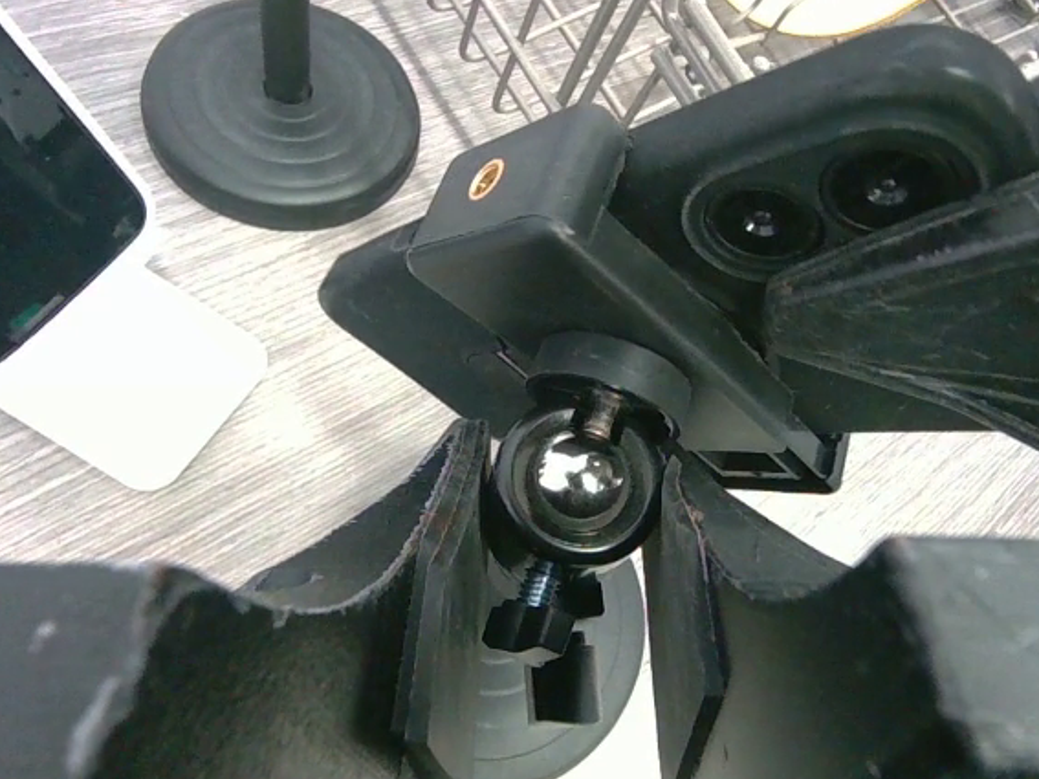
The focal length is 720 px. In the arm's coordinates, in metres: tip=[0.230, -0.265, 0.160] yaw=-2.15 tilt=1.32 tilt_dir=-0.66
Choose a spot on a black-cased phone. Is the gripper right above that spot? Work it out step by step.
Black-cased phone: pixel (829, 189)
Where the gripper would land: (566, 447)
Error right in the image ≈ 0.009 m
Error up in the image ≈ 0.012 m
Image right, in the arm's axes = (cos(yaw), sin(yaw)) = (cos(-2.15), sin(-2.15)) = (-0.547, -0.837)
Image up, in the arm's axes = (-sin(yaw), cos(yaw)) = (0.837, -0.547)
Move = error right × image right + error up × image up = 0.009 × (-0.547, -0.837) + 0.012 × (0.837, -0.547) = (0.005, -0.014) m
New position = tip + move = (0.230, -0.265) + (0.005, -0.014) = (0.235, -0.279) m
Distance to move = √(0.005² + (-0.014)²) = 0.015 m
Lined up (within 0.02 m)? 0.015 < 0.02, so yes
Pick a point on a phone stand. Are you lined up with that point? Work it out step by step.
Phone stand: pixel (607, 371)
Where the gripper would land: (566, 447)
Error right in the image ≈ -0.008 m (measured parallel to the ground, though from here the point appears right of the landing spot)
Error up in the image ≈ -0.002 m
Image right, in the arm's axes = (cos(yaw), sin(yaw)) = (cos(-2.15), sin(-2.15)) = (-0.547, -0.837)
Image up, in the arm's axes = (-sin(yaw), cos(yaw)) = (0.837, -0.547)
Move = error right × image right + error up × image up = -0.008 × (-0.547, -0.837) + (-0.002) × (0.837, -0.547) = (0.003, 0.008) m
New position = tip + move = (0.230, -0.265) + (0.003, 0.008) = (0.233, -0.257) m
Distance to move = √(0.003² + 0.008²) = 0.009 m
Lined up (within 0.02 m)? 0.009 < 0.02, so yes
